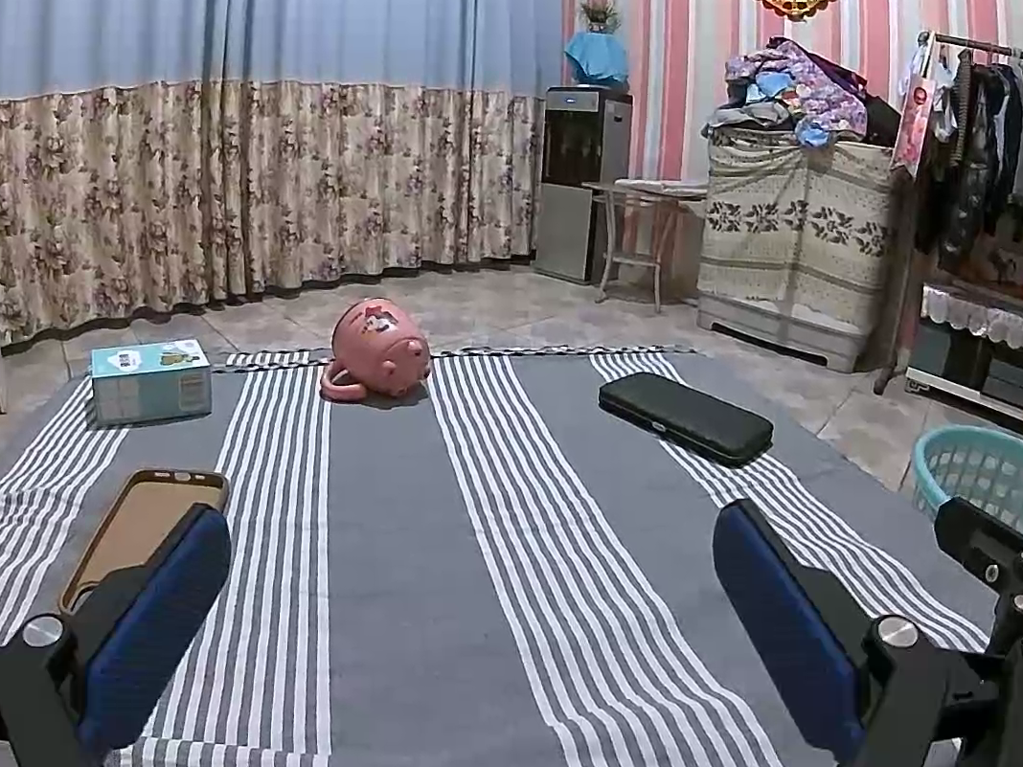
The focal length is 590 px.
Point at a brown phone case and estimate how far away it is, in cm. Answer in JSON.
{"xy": [139, 530], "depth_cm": 30.9}
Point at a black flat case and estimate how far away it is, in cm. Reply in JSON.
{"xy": [685, 405], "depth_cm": 49.6}
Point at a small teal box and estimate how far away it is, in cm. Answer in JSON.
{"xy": [150, 383], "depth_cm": 44.1}
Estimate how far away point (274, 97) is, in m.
2.228
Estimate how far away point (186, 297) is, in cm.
224.6
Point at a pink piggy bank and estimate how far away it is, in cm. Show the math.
Pixel: (380, 362)
Edge pixels: (331, 343), (430, 369)
Size in pixels = √((430 - 331)² + (369 - 343)²) = 102 px
Physical size ≈ 9.3 cm
Depth = focal length · physical size / size in pixels = 590 · 9.3 / 102 = 53.8 cm
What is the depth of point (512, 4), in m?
2.801
